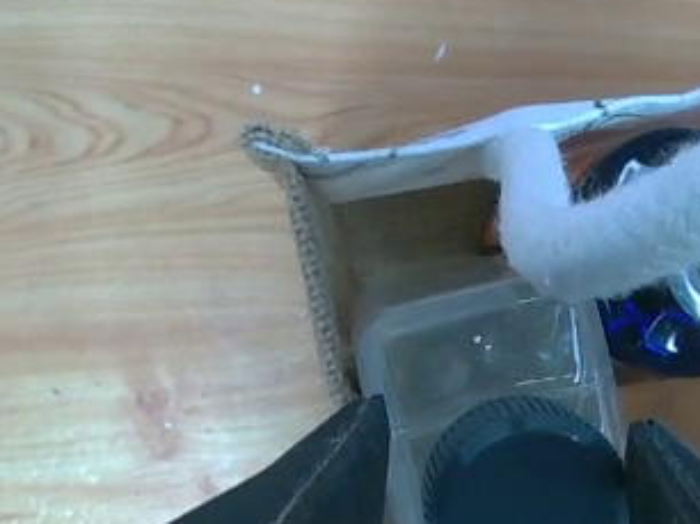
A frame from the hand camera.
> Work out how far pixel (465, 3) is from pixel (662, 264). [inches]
Around 9.7 inches
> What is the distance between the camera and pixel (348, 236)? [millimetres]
Around 317 millimetres
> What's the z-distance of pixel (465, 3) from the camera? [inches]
Around 12.5 inches
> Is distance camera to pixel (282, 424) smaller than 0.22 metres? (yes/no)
No
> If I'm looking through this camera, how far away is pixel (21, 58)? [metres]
Around 0.319 metres
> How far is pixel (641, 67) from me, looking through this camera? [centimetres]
Around 31.8 centimetres
